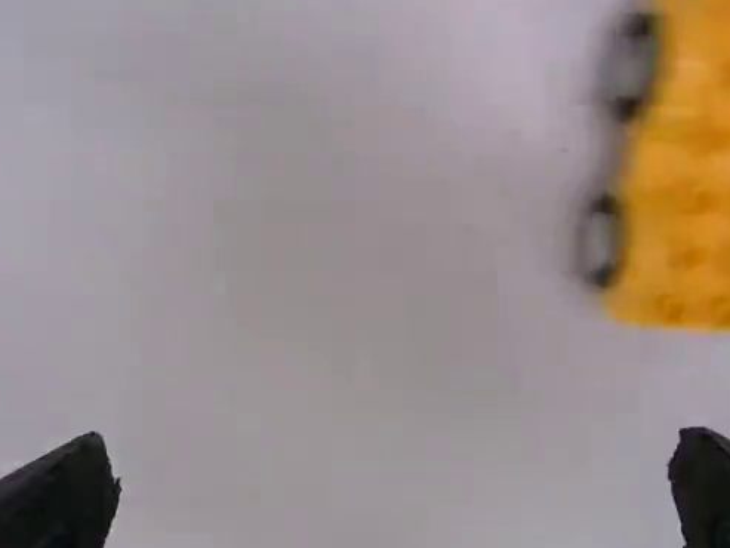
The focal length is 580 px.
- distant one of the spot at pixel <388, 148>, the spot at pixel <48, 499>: the spot at pixel <388, 148>
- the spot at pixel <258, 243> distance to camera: 20 centimetres
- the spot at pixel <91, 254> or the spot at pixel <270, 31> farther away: the spot at pixel <91, 254>
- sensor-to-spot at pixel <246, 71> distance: 18 centimetres
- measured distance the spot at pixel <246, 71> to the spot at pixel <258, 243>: 5 centimetres
